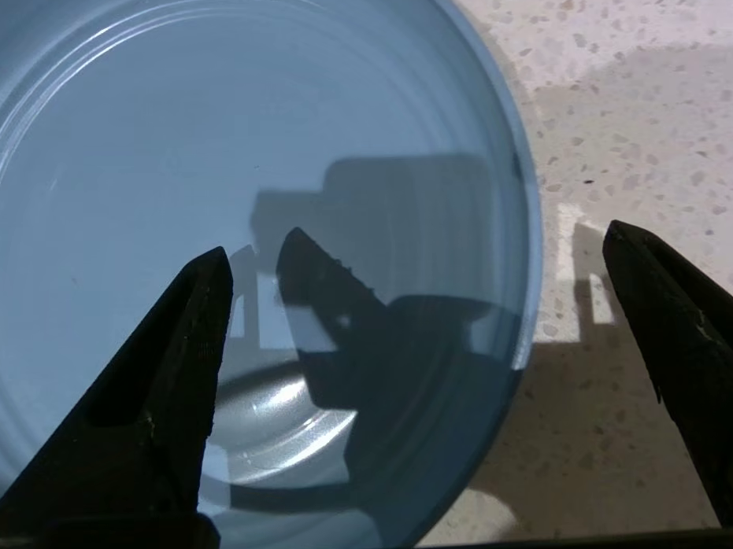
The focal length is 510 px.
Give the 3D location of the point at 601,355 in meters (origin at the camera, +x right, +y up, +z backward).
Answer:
(0.062, -0.022, -0.133)

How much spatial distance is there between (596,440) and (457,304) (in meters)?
0.050

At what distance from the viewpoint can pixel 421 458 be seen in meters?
0.134

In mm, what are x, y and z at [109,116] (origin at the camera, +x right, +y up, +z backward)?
(-85, 52, -172)

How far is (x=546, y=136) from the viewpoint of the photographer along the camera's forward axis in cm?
14.1

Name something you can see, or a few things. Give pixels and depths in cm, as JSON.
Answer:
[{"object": "light-blue plate", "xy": [119, 185], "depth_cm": 16.9}, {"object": "speckled countertop", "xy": [708, 146], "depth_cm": 13.0}]

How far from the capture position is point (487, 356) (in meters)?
0.132

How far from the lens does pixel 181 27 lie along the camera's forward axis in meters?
0.166

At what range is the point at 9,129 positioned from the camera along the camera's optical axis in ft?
0.585

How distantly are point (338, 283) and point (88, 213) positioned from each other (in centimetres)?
8.8

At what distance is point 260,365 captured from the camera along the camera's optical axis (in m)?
0.154

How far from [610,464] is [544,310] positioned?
4.3 centimetres

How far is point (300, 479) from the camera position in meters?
0.147

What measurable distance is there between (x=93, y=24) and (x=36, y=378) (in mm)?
117

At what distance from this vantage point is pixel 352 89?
15.0 cm
